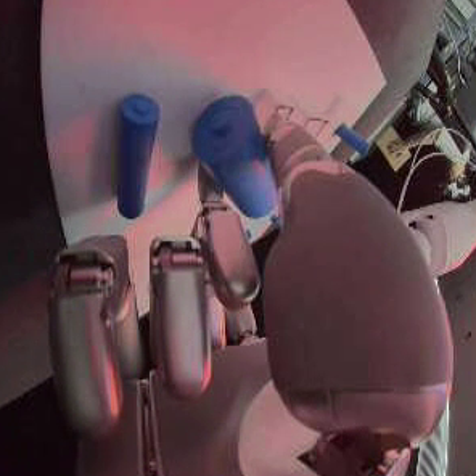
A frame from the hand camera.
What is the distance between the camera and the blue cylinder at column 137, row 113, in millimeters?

That's 64 mm.

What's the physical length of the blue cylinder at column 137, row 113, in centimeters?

About 4.6 cm, I think.

